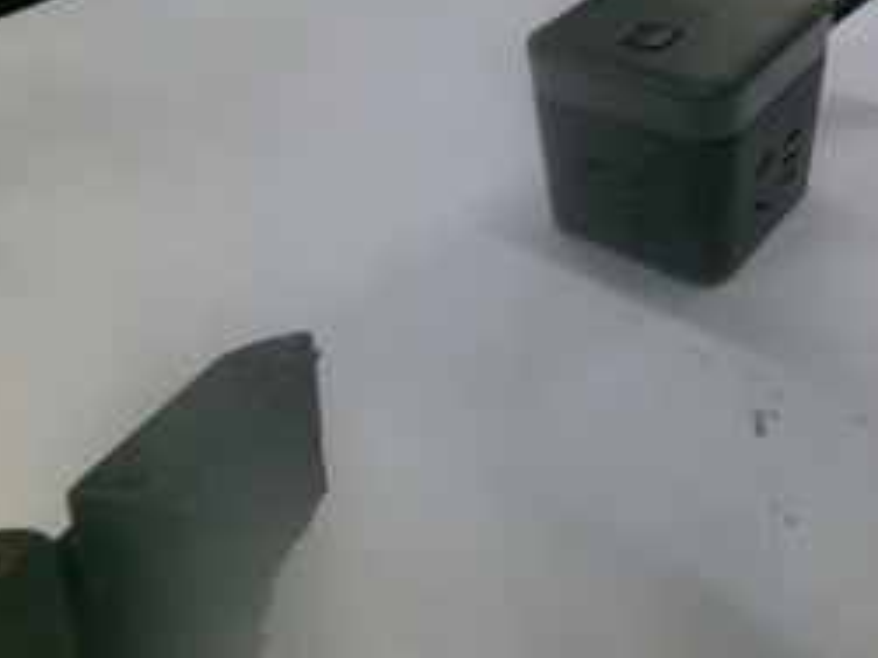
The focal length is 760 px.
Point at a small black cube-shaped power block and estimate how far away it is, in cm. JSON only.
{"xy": [676, 68], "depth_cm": 16.8}
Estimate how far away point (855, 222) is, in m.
0.211
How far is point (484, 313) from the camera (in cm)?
20.4
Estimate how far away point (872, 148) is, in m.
0.234
